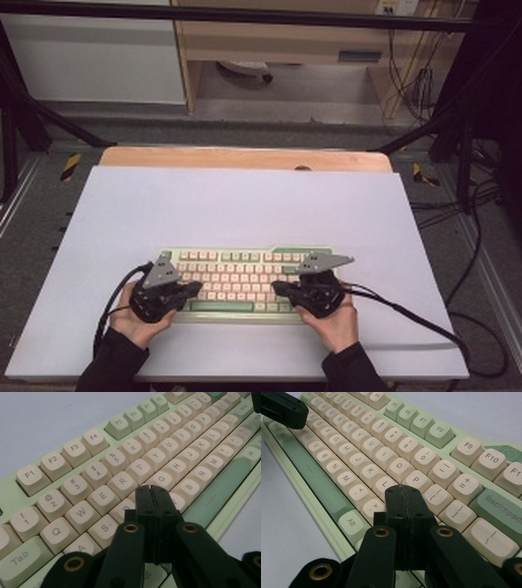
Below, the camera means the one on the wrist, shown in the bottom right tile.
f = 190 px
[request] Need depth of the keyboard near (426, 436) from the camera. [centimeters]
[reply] ~16.5 centimeters.
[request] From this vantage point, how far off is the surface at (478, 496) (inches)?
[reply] ~5.1 inches.
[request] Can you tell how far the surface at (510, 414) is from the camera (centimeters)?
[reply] ~21.2 centimeters.
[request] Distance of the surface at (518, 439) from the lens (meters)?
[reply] ~0.192 meters.
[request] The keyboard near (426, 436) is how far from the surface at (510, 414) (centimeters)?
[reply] ~11.5 centimeters.
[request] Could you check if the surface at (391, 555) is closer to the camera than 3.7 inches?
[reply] Yes.
